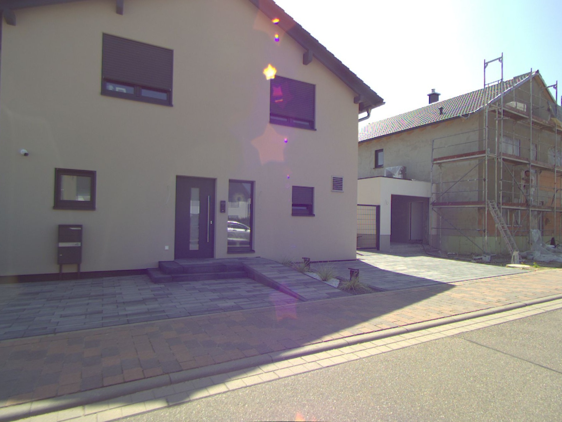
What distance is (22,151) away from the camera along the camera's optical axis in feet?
24.4

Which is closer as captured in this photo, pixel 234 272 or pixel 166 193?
pixel 234 272

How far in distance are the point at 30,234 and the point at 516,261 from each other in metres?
13.4

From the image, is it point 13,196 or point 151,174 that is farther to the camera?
point 151,174

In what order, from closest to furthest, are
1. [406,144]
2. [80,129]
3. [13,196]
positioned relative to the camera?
1. [13,196]
2. [80,129]
3. [406,144]

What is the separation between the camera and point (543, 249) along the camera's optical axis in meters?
15.0

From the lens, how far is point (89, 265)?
802 centimetres

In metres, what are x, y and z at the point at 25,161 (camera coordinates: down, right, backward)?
(-1.01, -5.42, -7.50)

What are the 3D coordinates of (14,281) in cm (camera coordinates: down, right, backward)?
(139, -548, -728)

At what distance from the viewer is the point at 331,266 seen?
936cm

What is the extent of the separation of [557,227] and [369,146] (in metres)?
11.7

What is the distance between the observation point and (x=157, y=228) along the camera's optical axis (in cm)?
871

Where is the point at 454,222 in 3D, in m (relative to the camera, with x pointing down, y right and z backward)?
(0.53, 8.16, -15.99)

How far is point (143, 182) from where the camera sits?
8555 millimetres

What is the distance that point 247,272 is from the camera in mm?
7930

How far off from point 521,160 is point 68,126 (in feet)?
58.0

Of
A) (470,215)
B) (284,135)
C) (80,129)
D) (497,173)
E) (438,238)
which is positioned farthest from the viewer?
(438,238)

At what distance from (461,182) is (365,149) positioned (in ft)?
22.0

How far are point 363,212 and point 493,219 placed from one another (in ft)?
16.9

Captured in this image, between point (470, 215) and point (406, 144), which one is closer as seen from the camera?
point (470, 215)

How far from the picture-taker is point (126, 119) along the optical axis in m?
8.41

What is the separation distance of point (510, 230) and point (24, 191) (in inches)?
670

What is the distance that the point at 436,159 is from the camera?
15.9 m
